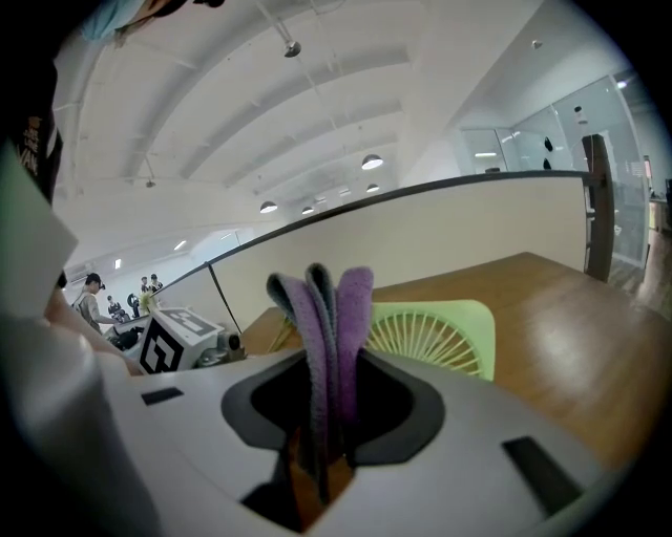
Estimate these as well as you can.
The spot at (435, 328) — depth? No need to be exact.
approx. 11 cm
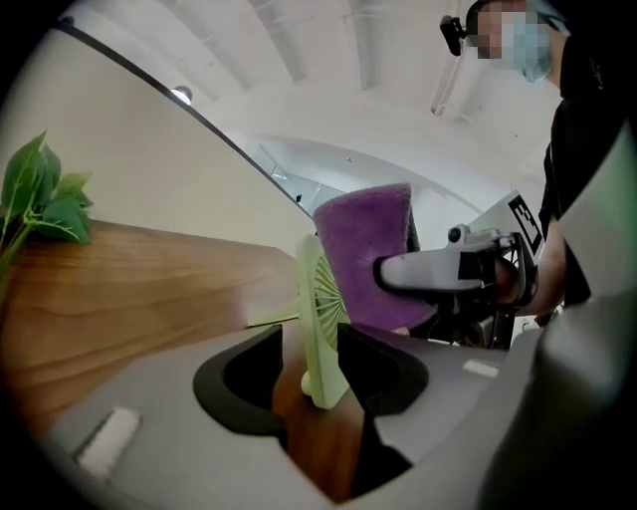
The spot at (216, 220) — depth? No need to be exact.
approx. 39 cm
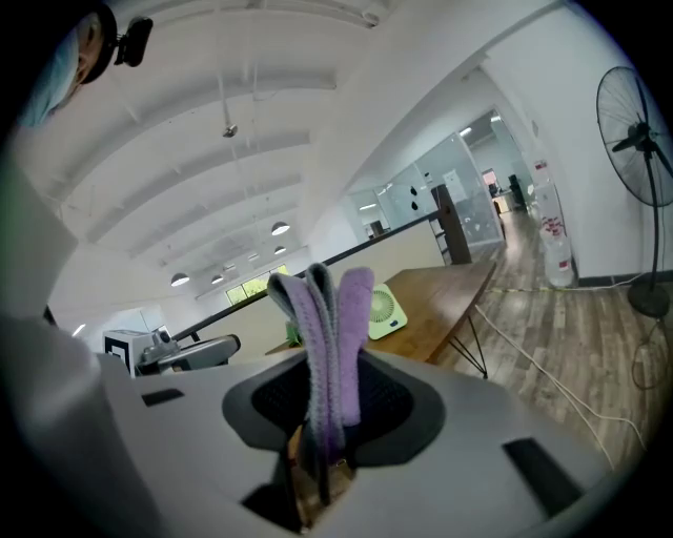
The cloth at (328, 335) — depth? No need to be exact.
approx. 9 cm
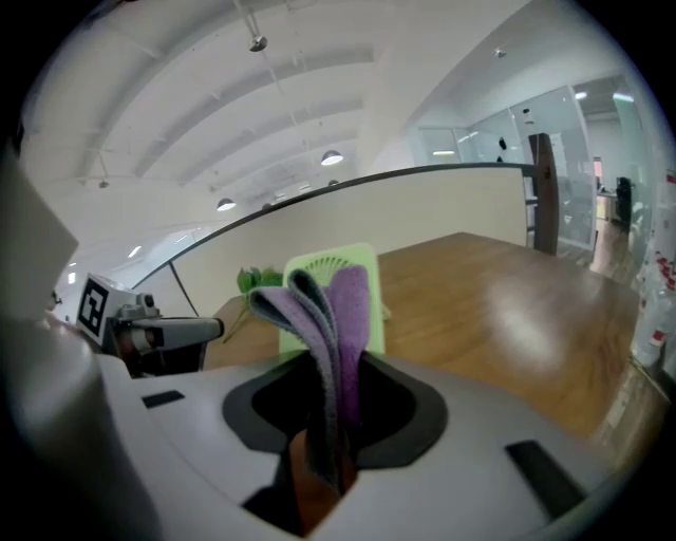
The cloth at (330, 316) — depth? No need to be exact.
approx. 9 cm
